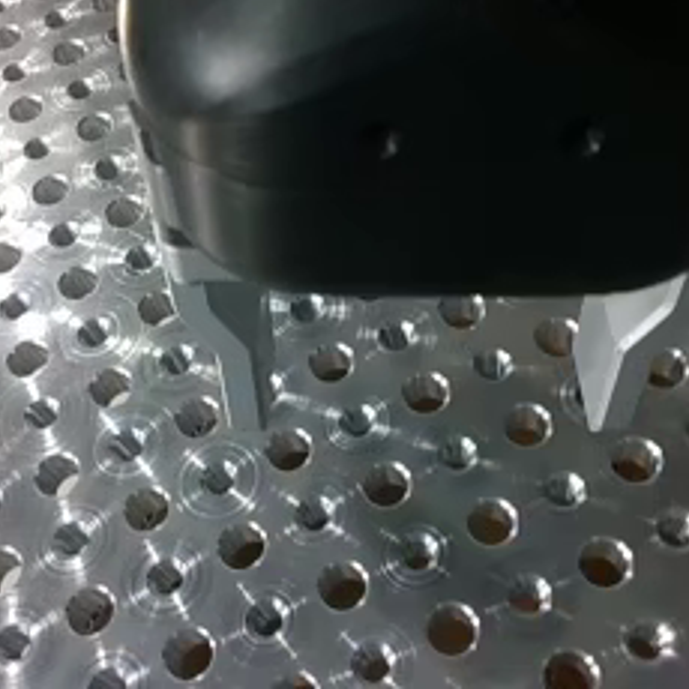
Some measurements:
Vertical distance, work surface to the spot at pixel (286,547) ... 0 inches
